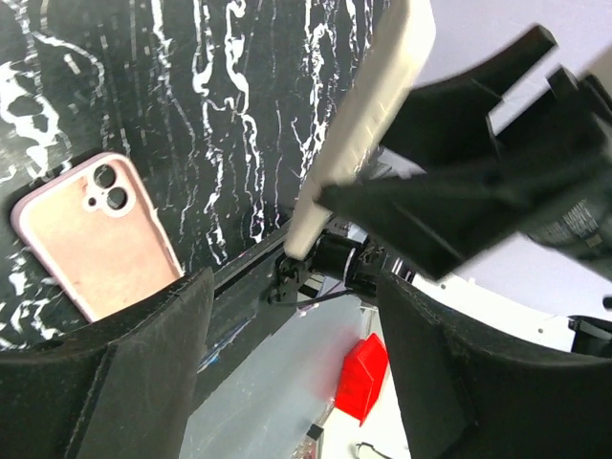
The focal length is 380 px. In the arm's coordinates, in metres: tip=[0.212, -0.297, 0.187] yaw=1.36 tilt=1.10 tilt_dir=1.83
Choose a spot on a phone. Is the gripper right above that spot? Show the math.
Phone: pixel (90, 225)
Going straight down, the gripper lands at: (60, 201)
Gap right in the picture ≈ 0.014 m
Gap up in the picture ≈ -0.022 m
Picture right, in the arm's axes = (cos(yaw), sin(yaw)) = (cos(1.36), sin(1.36)) = (0.209, 0.978)
Picture up, in the arm's axes = (-sin(yaw), cos(yaw)) = (-0.978, 0.209)
Move = gap right × picture right + gap up × picture up = 0.014 × (0.209, 0.978) + (-0.022) × (-0.978, 0.209) = (0.024, 0.009) m
Target = tip + move = (0.212, -0.297) + (0.024, 0.009) = (0.236, -0.288) m
Length of the move = √(0.024² + 0.009²) = 0.026 m
Lined up (within 0.02 m)? 0.026 ≥ 0.02, so no
